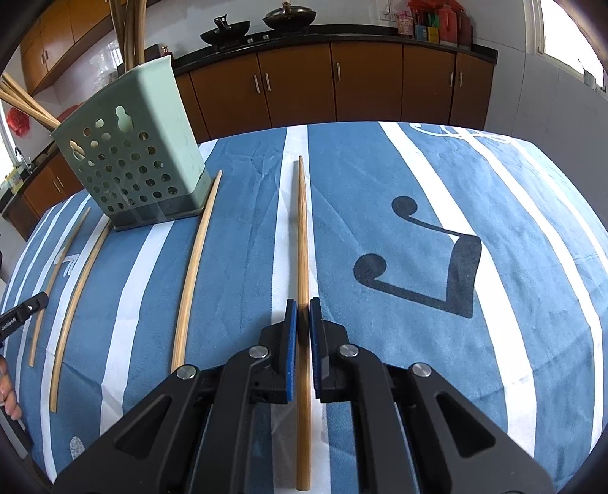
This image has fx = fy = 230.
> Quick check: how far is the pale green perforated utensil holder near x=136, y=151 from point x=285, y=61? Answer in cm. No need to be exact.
distance from the pale green perforated utensil holder near x=136, y=151 to point x=285, y=61 is roughly 117 centimeters
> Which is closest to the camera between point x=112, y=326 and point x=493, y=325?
The nearer to the camera, of point x=112, y=326 and point x=493, y=325, is point x=493, y=325.
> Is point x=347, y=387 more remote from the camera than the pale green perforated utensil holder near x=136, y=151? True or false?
False.
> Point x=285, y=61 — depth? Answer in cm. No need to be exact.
The camera depth at point x=285, y=61 is 92 centimeters.
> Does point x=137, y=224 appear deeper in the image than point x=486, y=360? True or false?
True.
